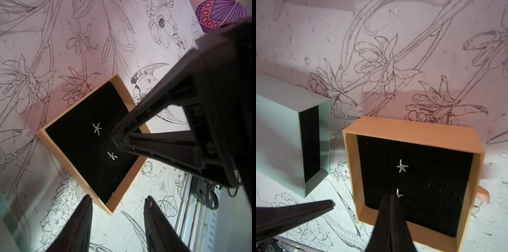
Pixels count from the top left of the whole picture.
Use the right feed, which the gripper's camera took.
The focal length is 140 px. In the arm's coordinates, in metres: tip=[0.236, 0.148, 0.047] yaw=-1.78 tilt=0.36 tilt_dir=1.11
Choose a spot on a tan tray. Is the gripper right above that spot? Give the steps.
Tan tray: pixel (410, 131)
Where the gripper would land: (400, 180)
Error right in the picture ≈ 0.005 m
Error up in the picture ≈ 0.042 m
Picture right, in the arm's axes = (cos(yaw), sin(yaw)) = (cos(-1.78), sin(-1.78)) = (-0.208, -0.978)
Picture up, in the arm's axes = (-sin(yaw), cos(yaw)) = (0.978, -0.208)
Move = error right × picture right + error up × picture up = 0.005 × (-0.208, -0.978) + 0.042 × (0.978, -0.208) = (0.040, -0.014) m
New position = tip + move = (0.236, 0.148) + (0.040, -0.014) = (0.276, 0.134) m
Length of the move = √(0.040² + (-0.014)²) = 0.042 m
Lined up (within 0.02 m)? 0.042 ≥ 0.02, so no
